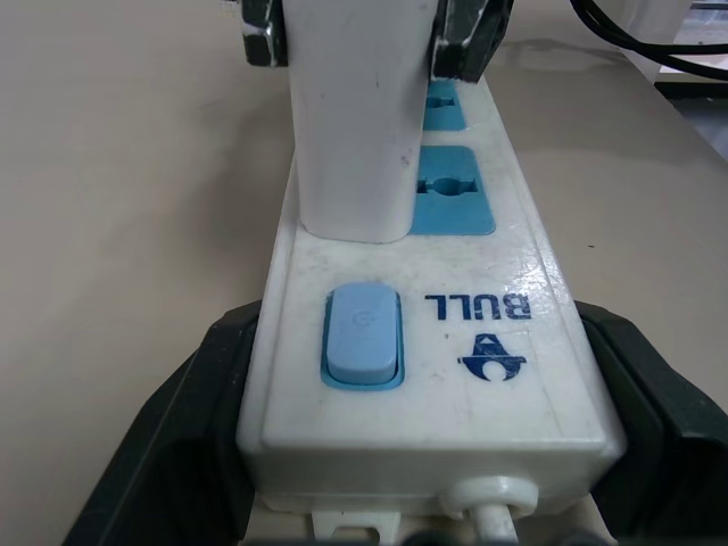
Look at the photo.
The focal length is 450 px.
- How wide must the gripper open to fit around the blue switch at (x=362, y=358)? Answer in inches.
- About 0.5 inches across.
